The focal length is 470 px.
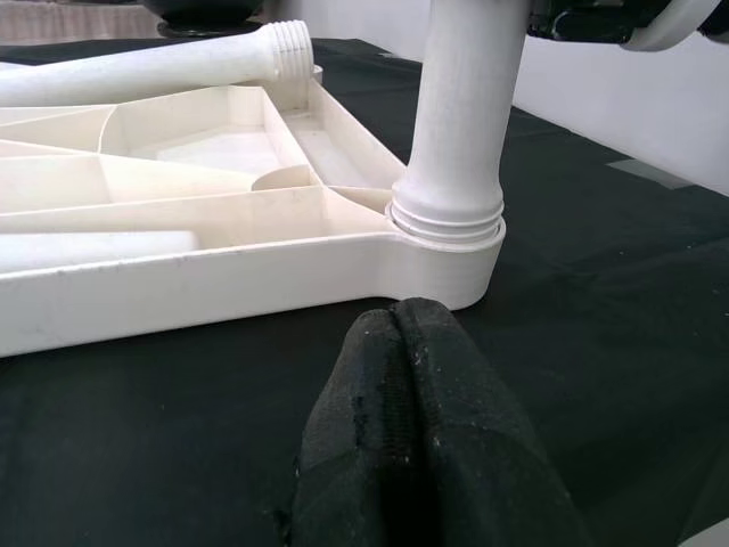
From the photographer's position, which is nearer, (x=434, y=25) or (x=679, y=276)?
(x=434, y=25)

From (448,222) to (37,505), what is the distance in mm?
174

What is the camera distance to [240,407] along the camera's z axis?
169 millimetres

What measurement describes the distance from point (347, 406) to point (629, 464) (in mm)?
150

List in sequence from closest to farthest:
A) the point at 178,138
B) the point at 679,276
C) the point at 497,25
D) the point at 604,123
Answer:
the point at 497,25 < the point at 679,276 < the point at 178,138 < the point at 604,123

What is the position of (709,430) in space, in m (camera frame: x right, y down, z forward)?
(0.133, 0.061, 0.180)

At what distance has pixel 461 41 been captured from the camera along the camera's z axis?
0.561 feet

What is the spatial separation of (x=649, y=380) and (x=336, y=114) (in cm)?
28.7

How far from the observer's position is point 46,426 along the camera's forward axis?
158 millimetres

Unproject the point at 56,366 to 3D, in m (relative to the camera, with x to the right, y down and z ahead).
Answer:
(-0.120, 0.036, 0.176)

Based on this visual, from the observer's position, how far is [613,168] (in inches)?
16.54

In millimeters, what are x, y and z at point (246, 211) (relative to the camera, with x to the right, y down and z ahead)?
(-57, -29, 214)

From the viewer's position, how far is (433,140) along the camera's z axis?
7.67 inches

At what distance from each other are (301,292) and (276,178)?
67 millimetres

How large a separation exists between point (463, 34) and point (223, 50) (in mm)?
281

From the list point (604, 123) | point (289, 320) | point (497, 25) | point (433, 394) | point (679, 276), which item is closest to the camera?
point (433, 394)

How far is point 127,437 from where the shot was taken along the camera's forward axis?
15.8 cm

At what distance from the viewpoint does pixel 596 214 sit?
0.33 metres

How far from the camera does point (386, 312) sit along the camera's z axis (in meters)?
0.09

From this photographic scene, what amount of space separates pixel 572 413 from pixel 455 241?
8.5cm

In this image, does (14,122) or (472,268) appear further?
(14,122)

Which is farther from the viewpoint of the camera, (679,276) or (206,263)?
(679,276)

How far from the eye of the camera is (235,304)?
19.4 centimetres
